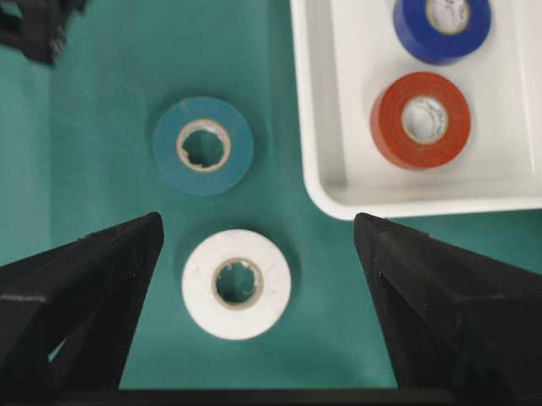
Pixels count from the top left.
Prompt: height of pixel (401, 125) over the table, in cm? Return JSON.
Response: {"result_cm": 1.7}

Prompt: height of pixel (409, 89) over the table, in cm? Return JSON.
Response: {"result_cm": 1.7}

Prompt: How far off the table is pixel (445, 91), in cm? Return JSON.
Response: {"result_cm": 1.8}

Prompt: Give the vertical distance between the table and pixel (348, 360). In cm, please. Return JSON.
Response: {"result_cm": 0.0}

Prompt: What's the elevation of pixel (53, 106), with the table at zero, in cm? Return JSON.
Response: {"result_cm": 0.0}

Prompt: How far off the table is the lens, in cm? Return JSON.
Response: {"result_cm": 39.2}

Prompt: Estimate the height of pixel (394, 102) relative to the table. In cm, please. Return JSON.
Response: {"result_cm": 1.7}

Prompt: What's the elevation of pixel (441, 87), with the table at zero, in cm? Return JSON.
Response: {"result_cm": 1.8}

